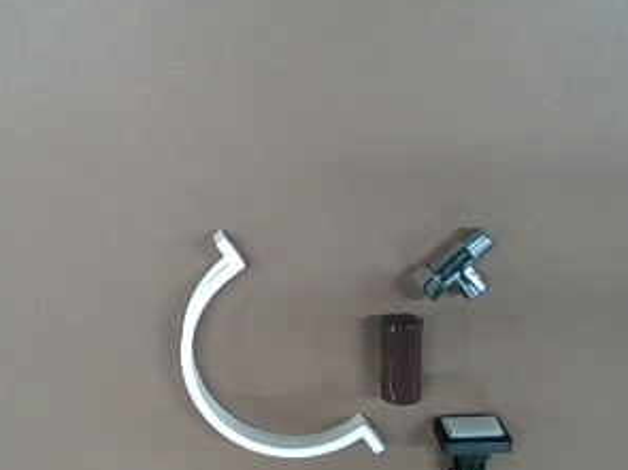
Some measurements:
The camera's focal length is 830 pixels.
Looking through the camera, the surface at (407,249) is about 24 in away.
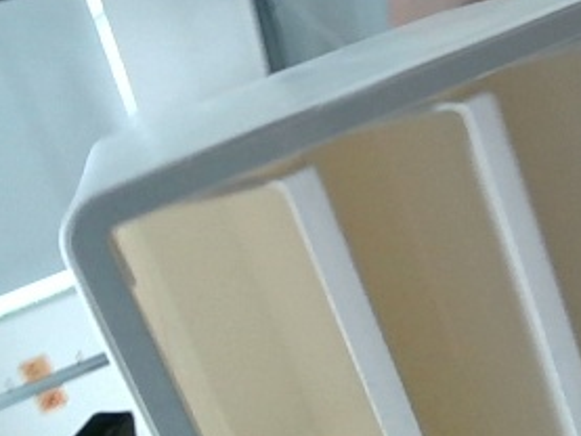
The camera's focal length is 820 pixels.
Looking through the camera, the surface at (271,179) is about 10 in away.
